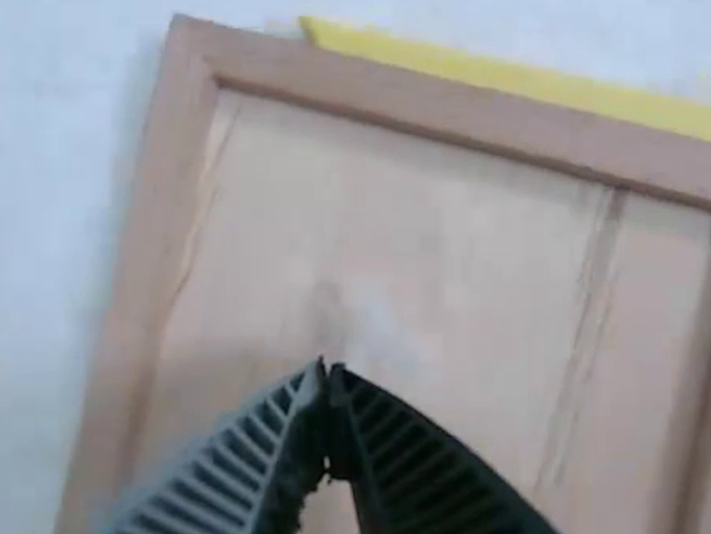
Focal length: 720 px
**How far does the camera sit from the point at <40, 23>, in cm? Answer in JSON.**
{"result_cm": 16.6}

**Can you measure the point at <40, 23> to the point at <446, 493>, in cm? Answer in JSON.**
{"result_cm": 13.9}

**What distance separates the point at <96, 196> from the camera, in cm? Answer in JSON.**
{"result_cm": 16.0}

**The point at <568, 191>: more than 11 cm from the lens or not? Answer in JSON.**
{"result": true}

